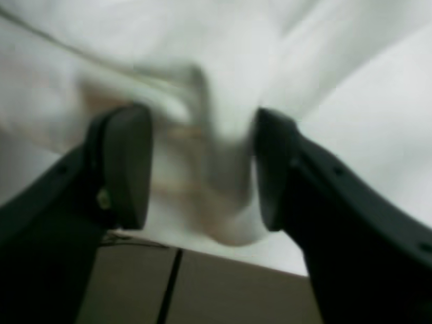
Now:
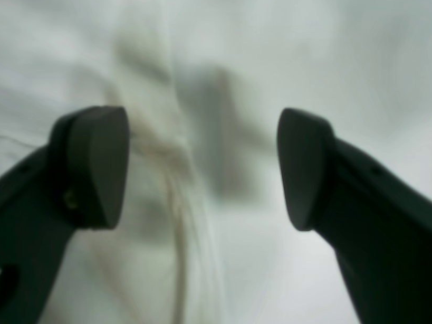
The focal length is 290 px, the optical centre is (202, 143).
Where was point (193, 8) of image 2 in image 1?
out of view
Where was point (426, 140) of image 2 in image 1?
out of view
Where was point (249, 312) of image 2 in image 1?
out of view
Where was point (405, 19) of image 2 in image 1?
out of view
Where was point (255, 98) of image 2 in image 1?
out of view
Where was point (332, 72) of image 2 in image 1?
out of view
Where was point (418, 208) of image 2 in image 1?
on the gripper
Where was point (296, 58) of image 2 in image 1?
out of view
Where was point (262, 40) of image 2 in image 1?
out of view
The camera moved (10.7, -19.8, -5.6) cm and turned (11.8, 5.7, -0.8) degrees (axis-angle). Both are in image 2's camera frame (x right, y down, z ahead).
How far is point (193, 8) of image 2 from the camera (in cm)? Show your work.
Match in image 1: out of view, so can't triangulate
Estimated depth ≈ 16.1 cm
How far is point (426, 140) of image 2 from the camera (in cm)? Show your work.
Match in image 1: out of view, so can't triangulate
Estimated depth ≈ 16.9 cm
